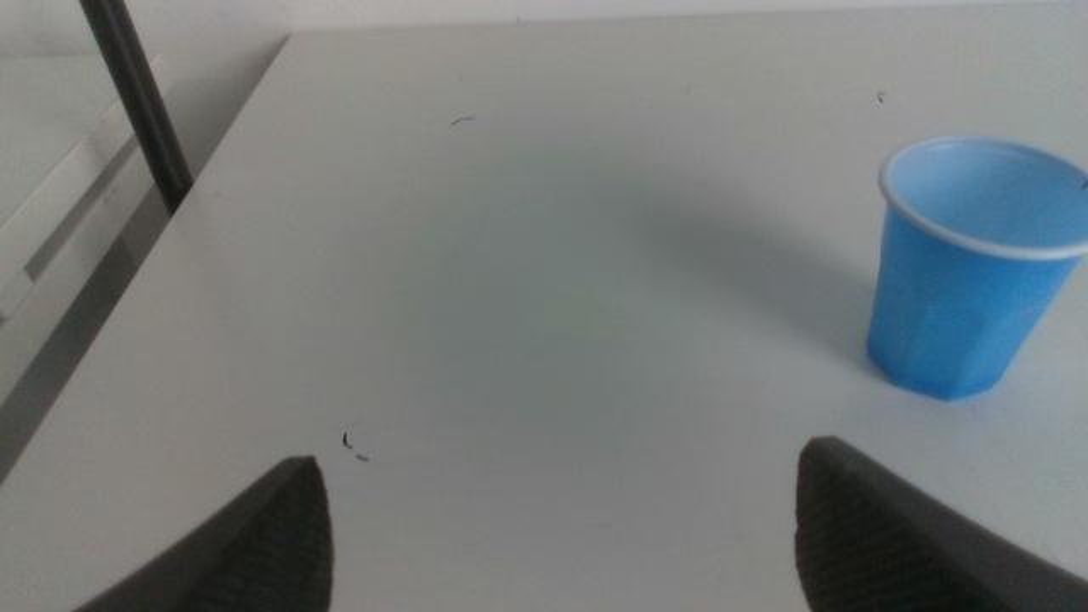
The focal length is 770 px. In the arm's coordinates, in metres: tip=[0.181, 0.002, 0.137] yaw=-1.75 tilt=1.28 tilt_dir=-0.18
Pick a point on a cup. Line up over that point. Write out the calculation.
Cup: pixel (976, 264)
Where the gripper would land: below the image
Error right in the image ~ 0.131 m
Error up in the image ~ 0.119 m
Image right, in the arm's axes = (cos(yaw), sin(yaw)) = (cos(-1.75), sin(-1.75)) = (-0.178, -0.984)
Image up, in the arm's axes = (-sin(yaw), cos(yaw)) = (0.984, -0.178)
Move = error right * image right + error up * image up = 0.131 * (-0.178, -0.984) + 0.119 * (0.984, -0.178) = (0.094, -0.150) m
New position = tip + move = (0.181, 0.002) + (0.094, -0.150) = (0.275, -0.148) m
Distance to move = sqrt(0.094**2 + (-0.150)**2) = 0.177 m
Lined up to begin with (within 0.02 m)? 0.177 >= 0.02, so no
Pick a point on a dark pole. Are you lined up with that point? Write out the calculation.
Dark pole: pixel (138, 94)
Where the gripper would land: below the image
Error right in the image ~ -0.208 m
Error up in the image ~ 0.306 m
Image right, in the arm's axes = (cos(yaw), sin(yaw)) = (cos(-1.75), sin(-1.75)) = (-0.178, -0.984)
Image up, in the arm's axes = (-sin(yaw), cos(yaw)) = (0.984, -0.178)
Move = error right * image right + error up * image up = -0.208 * (-0.178, -0.984) + 0.306 * (0.984, -0.178) = (0.338, 0.150) m
New position = tip + move = (0.181, 0.002) + (0.338, 0.150) = (0.519, 0.152) m
Distance to move = sqrt(0.338**2 + 0.150**2) = 0.370 m
Lined up (within 0.02 m)? 0.370 >= 0.02, so no
